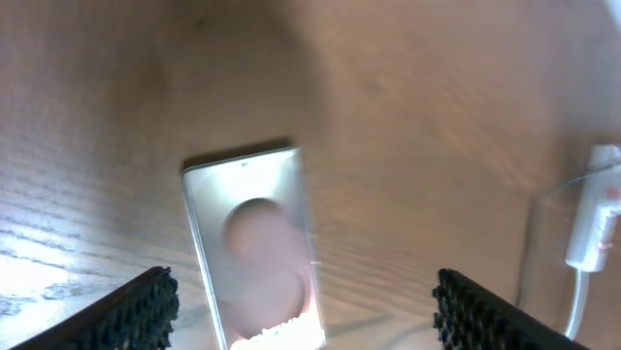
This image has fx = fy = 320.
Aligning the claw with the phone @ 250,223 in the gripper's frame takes 4.1 centimetres left and 4.9 centimetres down.
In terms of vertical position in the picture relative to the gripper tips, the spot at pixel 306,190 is further up.
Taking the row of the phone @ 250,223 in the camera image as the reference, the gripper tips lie below it.
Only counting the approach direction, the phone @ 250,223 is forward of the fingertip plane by 10.5 centimetres.
